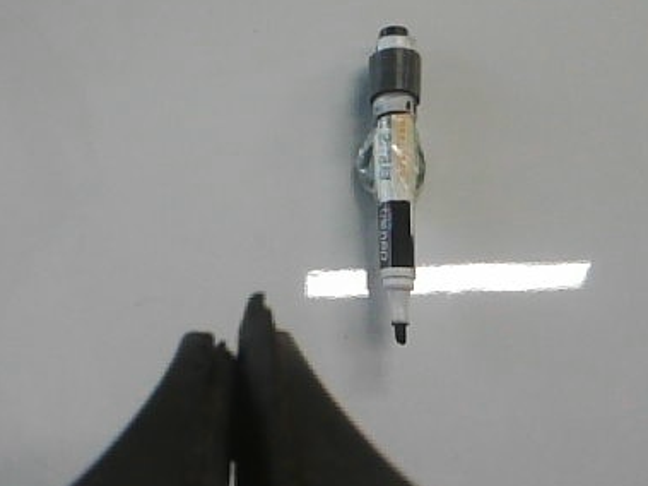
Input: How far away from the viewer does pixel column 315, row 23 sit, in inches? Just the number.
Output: 15.1
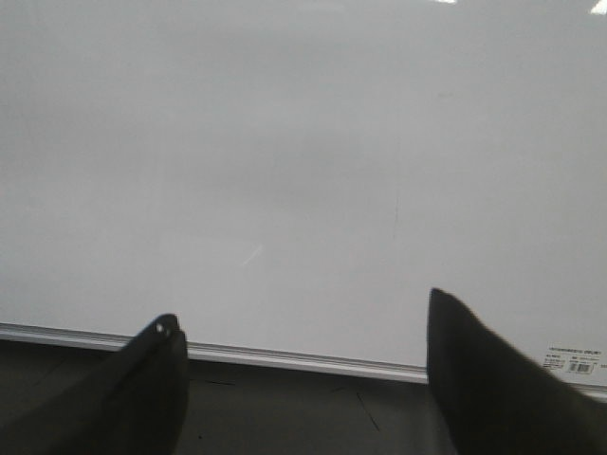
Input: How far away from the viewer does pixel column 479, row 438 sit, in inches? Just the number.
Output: 3.5
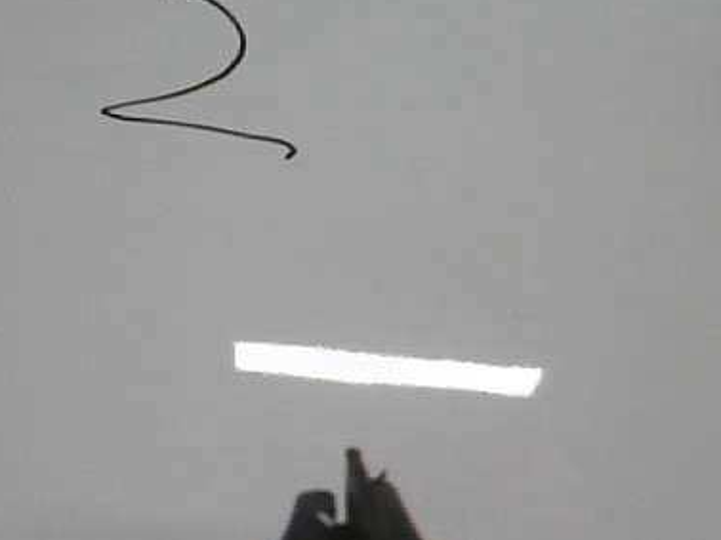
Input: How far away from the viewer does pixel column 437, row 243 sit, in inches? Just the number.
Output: 15.0
